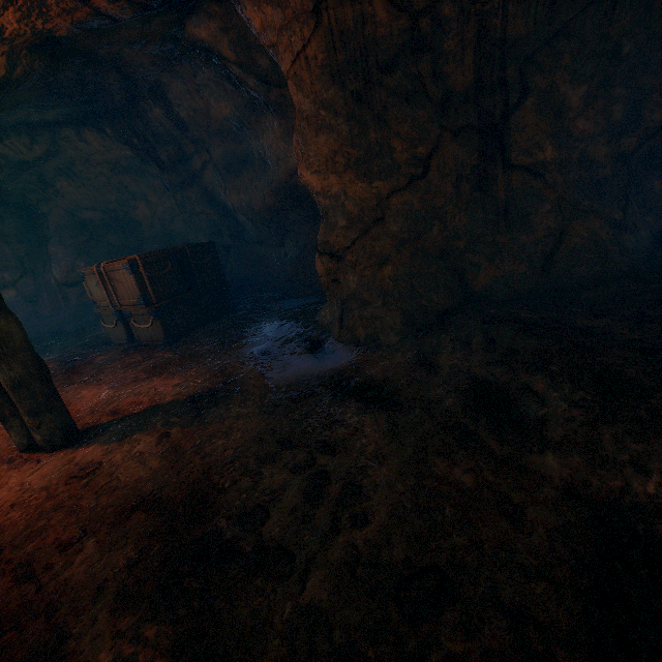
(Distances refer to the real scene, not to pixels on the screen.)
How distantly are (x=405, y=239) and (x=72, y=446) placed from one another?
467cm

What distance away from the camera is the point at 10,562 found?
2.24 meters

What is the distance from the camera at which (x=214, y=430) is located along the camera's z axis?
3.28 m

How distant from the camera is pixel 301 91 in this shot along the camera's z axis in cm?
414

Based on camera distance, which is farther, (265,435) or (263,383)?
(263,383)

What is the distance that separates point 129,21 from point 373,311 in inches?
225

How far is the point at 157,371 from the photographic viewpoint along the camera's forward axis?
203 inches

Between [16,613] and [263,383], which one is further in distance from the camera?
[263,383]

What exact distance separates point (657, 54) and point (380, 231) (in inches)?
217

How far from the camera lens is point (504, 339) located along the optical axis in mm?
3299

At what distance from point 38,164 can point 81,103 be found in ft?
8.79

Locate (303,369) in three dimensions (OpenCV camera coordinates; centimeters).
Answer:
(-35, 50, 425)

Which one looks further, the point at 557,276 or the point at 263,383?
the point at 557,276

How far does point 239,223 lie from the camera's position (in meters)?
10.4

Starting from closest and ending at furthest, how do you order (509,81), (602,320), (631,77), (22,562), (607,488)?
(607,488)
(22,562)
(602,320)
(509,81)
(631,77)

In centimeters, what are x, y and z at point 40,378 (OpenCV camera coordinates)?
(-300, 49, 342)

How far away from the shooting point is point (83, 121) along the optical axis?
822cm

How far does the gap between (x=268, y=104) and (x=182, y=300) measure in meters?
4.10

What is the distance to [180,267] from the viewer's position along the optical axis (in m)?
6.99

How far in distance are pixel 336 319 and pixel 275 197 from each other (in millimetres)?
4344

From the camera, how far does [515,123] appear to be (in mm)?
4824

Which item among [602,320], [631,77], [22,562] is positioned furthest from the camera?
[631,77]

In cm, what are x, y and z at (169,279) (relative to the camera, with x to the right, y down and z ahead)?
(-322, -102, 658)
